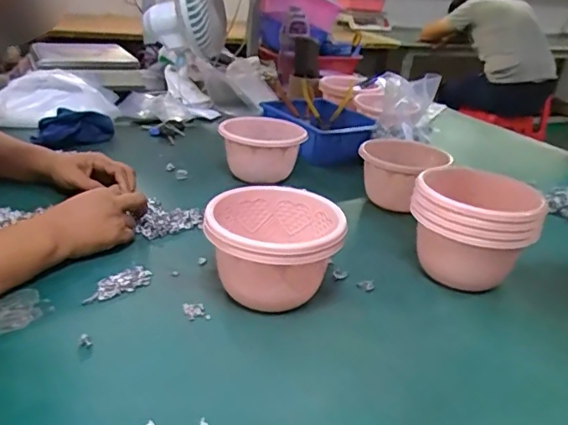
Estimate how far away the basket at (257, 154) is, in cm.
92.3
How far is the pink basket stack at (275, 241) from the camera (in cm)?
59.5
